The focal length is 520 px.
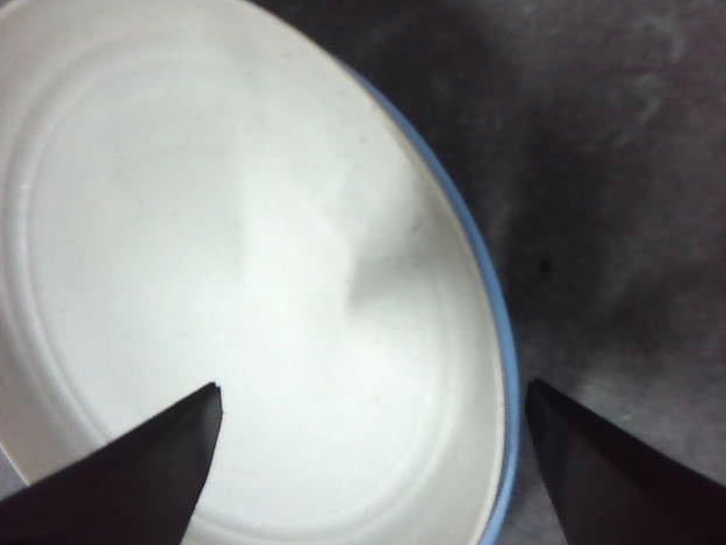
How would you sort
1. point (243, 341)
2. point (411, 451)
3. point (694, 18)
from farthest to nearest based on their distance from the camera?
point (243, 341)
point (411, 451)
point (694, 18)

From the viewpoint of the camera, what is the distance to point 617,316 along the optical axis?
13.1 cm

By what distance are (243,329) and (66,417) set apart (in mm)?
101

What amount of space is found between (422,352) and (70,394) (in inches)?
6.36

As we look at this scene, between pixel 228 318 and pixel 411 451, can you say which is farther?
pixel 228 318

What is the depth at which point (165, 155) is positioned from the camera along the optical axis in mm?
181

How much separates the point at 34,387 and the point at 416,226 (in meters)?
0.182

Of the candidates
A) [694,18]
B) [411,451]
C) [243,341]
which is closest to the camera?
[694,18]

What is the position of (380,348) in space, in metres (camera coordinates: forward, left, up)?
(0.161, -0.005, -0.023)

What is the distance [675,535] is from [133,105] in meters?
0.181

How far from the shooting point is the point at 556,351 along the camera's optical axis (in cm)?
14.0

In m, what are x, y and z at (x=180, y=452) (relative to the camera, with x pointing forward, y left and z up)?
(0.102, 0.035, -0.035)

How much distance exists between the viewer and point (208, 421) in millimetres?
115

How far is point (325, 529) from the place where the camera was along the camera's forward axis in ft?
0.601

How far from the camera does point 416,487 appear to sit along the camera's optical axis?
6.29 inches

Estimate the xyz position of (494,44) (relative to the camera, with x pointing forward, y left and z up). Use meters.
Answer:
(0.133, -0.033, 0.058)

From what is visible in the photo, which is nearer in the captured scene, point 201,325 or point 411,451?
point 411,451

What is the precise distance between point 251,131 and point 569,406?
0.383ft

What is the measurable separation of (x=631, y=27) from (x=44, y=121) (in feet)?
0.604

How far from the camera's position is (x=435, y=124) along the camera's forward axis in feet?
0.470

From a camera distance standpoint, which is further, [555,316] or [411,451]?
[411,451]

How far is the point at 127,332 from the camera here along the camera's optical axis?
0.212m

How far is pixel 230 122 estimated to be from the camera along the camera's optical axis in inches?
6.40
